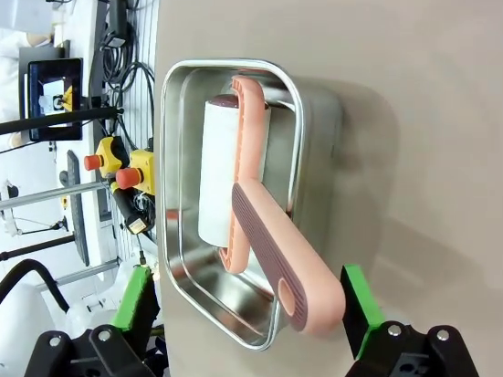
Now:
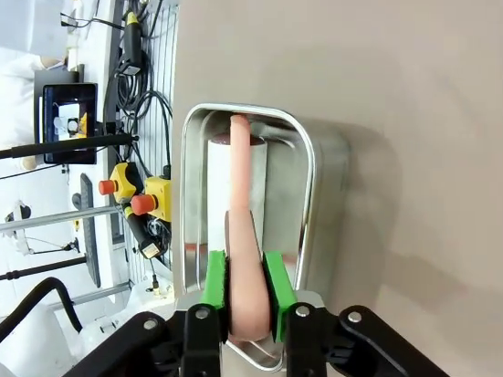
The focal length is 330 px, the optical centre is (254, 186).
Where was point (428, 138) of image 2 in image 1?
[427, 96]
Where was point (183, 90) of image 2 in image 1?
[165, 52]
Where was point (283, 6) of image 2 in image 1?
out of view
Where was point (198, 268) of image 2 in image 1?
[181, 241]
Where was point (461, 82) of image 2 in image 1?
[462, 37]
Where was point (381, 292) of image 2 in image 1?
[376, 263]
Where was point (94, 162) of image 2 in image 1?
[80, 137]
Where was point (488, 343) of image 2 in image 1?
[492, 320]
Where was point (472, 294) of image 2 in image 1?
[475, 266]
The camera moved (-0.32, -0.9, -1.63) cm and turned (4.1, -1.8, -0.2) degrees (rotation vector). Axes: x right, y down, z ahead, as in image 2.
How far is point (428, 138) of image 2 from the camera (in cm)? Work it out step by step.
Same point in image 1: (427, 96)
Lens distortion: too large to triangulate
Estimated depth: about 17.3 cm
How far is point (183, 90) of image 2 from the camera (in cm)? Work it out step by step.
Same point in image 1: (165, 52)
Lens distortion: too large to triangulate
Estimated depth: about 34.8 cm
